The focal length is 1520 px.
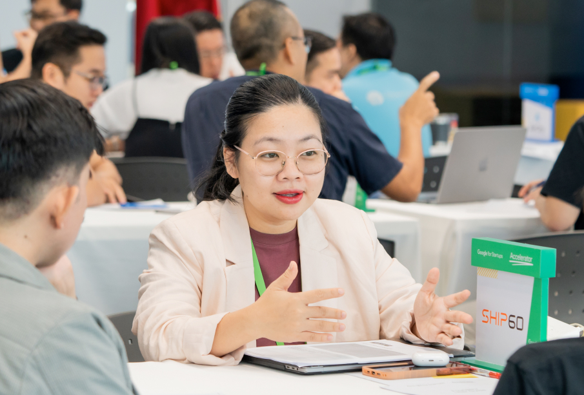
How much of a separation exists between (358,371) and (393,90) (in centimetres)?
632

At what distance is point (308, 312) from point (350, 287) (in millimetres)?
872

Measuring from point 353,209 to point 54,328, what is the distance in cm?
218

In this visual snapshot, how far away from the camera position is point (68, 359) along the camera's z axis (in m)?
1.86

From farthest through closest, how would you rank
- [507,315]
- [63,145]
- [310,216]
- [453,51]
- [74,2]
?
[453,51], [74,2], [310,216], [507,315], [63,145]

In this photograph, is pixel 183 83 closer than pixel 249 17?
No

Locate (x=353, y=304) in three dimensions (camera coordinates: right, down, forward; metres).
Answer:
(0.15, 0.26, 3.76)

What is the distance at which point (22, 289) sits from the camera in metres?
1.98

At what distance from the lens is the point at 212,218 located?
370 cm

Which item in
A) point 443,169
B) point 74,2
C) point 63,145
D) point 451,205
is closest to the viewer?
point 63,145

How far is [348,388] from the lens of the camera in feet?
9.03

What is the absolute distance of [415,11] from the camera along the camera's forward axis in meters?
15.5

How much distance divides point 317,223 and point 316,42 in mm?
3911

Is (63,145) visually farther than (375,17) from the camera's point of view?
No

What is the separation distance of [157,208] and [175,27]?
2437mm

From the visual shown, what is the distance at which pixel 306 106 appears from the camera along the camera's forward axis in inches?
149

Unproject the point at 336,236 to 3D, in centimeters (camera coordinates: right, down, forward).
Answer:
(11, 10, 381)

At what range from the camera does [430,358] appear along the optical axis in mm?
3005

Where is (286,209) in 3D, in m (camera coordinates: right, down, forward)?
(-0.01, 0.03, 3.62)

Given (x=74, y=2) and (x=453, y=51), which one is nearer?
(x=74, y=2)

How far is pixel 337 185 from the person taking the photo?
5616 millimetres

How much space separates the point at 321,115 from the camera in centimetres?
398

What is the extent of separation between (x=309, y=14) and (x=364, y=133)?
954 centimetres
